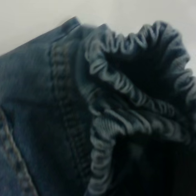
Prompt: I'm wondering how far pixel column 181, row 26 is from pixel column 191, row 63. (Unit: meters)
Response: 0.047

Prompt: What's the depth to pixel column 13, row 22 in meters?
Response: 0.244

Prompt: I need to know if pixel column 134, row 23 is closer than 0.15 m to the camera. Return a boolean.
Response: False

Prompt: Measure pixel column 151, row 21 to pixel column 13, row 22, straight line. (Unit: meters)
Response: 0.149

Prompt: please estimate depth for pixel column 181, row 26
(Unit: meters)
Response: 0.295

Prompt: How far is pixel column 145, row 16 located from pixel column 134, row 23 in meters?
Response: 0.016

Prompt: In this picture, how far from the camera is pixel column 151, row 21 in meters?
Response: 0.286

